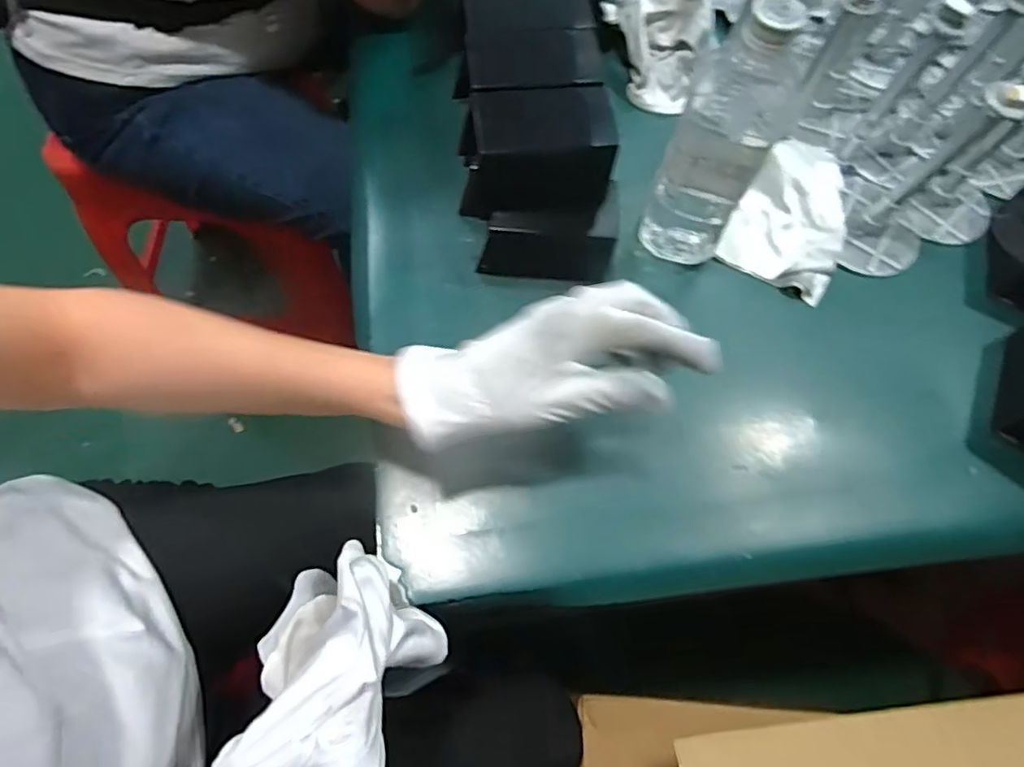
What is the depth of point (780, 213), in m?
0.494
